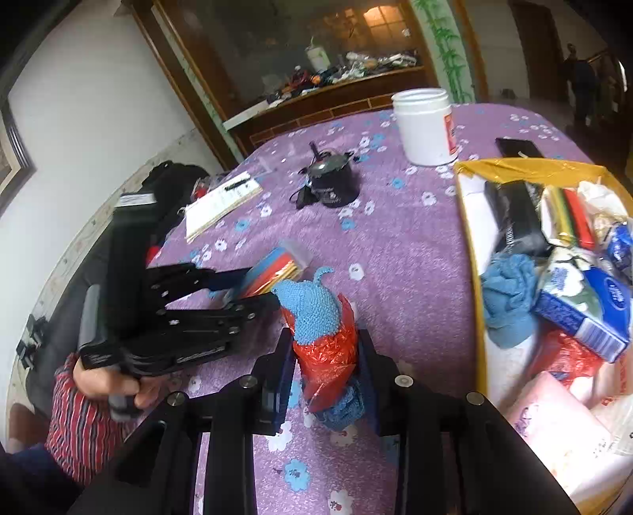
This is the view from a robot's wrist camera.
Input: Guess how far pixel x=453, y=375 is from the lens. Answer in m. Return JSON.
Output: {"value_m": 0.135}
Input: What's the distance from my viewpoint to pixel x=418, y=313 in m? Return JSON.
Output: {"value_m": 0.176}
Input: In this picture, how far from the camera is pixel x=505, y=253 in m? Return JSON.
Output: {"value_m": 0.140}
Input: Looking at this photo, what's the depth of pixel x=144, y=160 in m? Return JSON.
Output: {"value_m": 1.208}
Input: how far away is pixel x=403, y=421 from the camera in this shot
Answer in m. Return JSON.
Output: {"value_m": 0.064}
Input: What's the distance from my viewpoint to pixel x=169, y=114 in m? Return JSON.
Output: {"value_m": 1.285}
